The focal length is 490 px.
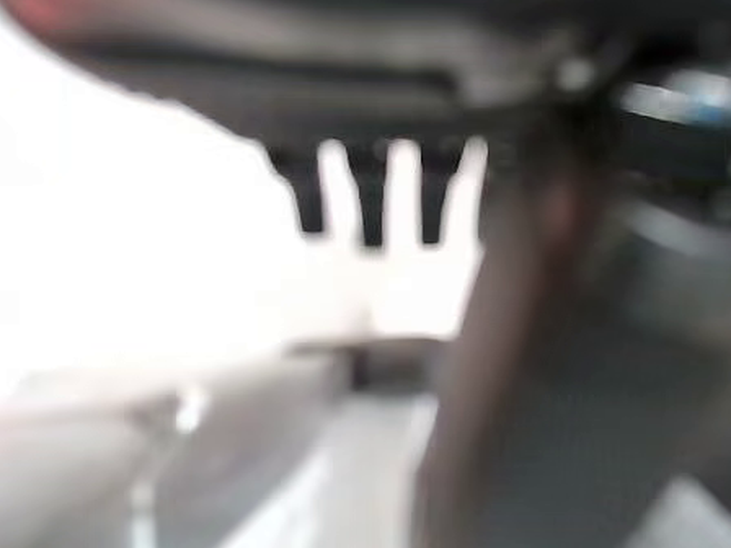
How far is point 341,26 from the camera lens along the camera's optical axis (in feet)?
0.25

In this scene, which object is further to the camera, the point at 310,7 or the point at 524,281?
the point at 524,281

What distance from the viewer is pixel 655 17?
0.07 metres

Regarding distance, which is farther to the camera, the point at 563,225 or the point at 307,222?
the point at 307,222

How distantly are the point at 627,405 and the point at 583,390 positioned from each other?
0.01 meters

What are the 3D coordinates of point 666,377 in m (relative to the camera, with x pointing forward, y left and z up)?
(0.101, -0.065, -0.022)

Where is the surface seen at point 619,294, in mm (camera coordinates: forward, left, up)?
(90, -48, -4)

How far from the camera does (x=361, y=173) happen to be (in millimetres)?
178

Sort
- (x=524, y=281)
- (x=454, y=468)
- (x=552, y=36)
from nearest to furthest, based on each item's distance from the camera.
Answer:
(x=552, y=36), (x=524, y=281), (x=454, y=468)

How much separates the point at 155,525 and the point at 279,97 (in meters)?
0.11

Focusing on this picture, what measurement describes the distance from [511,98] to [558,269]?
0.03 metres

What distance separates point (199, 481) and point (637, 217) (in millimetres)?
128

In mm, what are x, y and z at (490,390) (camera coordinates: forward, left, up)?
(123, -32, -30)

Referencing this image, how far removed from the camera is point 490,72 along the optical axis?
0.272 ft

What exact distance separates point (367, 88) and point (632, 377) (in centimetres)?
8.2

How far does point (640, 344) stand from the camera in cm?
9.7

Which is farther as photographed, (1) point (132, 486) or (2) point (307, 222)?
(2) point (307, 222)

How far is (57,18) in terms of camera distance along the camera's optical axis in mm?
84

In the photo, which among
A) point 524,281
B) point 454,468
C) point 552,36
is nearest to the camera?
point 552,36

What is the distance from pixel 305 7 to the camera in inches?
2.92

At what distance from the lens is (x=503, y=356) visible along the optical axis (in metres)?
0.12

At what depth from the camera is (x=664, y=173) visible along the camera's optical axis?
8.2 centimetres

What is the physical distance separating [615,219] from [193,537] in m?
0.13
